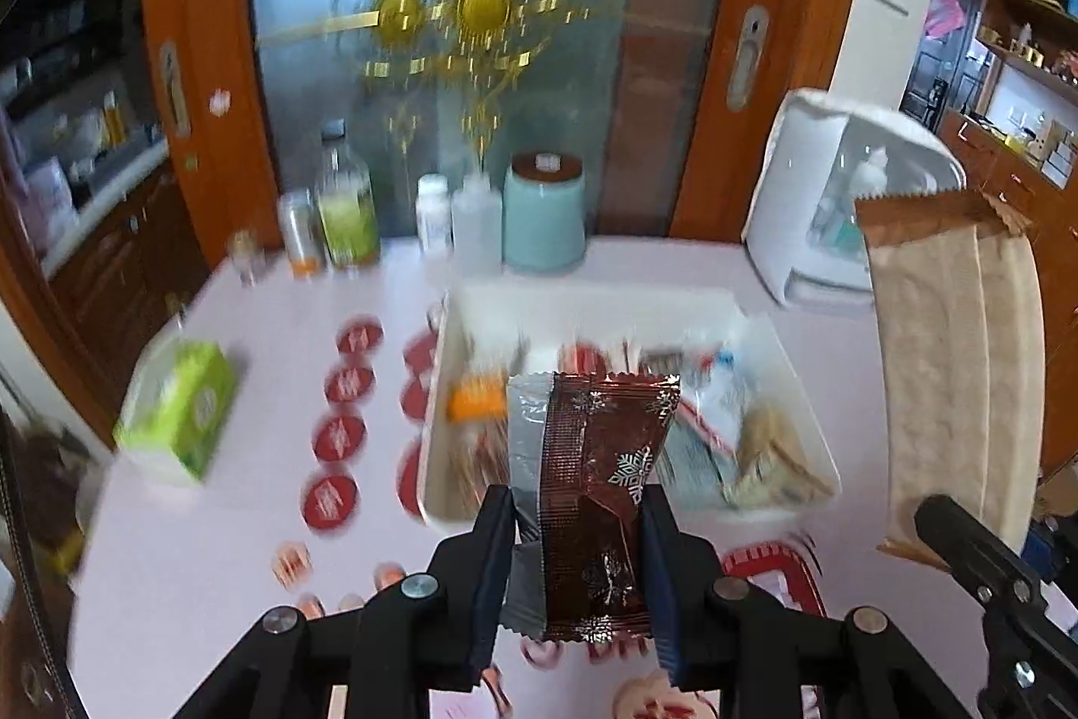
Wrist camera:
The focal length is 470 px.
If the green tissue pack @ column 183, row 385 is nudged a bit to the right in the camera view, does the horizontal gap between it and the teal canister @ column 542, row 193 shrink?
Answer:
yes
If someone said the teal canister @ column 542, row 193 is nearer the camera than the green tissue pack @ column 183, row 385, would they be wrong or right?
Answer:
wrong
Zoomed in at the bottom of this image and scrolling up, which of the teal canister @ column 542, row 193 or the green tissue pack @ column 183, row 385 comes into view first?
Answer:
the green tissue pack
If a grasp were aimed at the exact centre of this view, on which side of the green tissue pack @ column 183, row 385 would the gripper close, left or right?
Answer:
right
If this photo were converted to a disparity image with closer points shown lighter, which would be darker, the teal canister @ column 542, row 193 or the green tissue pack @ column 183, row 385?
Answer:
the teal canister
